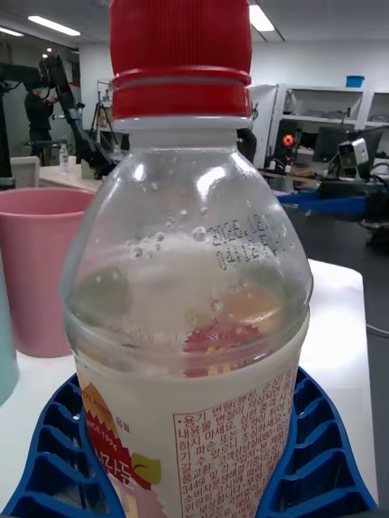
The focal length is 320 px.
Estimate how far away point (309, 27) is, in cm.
524.9
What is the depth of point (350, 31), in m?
5.152
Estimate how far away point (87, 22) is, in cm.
607.7
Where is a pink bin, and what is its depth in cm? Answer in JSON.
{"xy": [36, 236], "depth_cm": 39.2}
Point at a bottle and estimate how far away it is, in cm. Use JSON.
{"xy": [64, 157], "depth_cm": 241.0}
